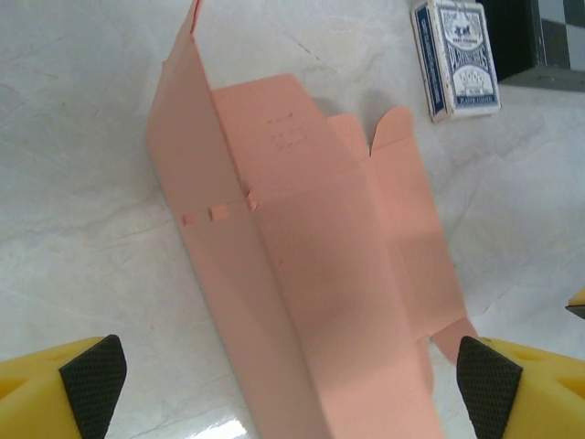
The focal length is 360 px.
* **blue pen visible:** Nope.
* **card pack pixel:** (457, 60)
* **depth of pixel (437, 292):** 10.8 inches.
